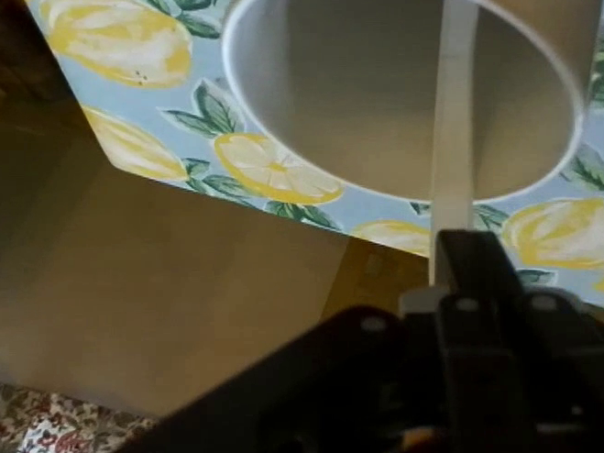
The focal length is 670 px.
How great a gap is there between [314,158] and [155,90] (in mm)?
215

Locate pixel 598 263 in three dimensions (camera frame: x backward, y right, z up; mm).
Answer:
(-380, 172, -22)

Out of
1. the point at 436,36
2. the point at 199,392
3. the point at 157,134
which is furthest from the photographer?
the point at 199,392

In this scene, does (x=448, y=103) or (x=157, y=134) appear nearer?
(x=448, y=103)

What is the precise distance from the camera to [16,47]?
1019 millimetres

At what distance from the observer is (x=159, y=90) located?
14.70 inches

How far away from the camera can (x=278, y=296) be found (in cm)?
123.7

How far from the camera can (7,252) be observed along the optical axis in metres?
1.30

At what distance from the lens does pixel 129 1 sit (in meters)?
0.31

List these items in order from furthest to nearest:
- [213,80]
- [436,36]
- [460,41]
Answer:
1. [213,80]
2. [436,36]
3. [460,41]

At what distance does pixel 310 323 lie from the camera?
1215mm

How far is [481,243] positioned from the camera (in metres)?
0.15

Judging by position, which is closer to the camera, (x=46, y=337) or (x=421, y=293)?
(x=421, y=293)

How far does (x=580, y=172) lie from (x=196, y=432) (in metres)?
0.27

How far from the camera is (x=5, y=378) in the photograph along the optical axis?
1199 mm

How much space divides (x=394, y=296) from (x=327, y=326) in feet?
3.17

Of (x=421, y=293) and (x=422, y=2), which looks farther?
(x=422, y=2)

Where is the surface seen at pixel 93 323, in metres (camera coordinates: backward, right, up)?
(-1.239, -0.369, -0.171)

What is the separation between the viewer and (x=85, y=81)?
392mm

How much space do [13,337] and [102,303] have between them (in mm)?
156

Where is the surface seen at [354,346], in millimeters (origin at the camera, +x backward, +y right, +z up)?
(-113, 9, -20)

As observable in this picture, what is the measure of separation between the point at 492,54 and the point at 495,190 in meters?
0.04

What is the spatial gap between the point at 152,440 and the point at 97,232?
4.153ft
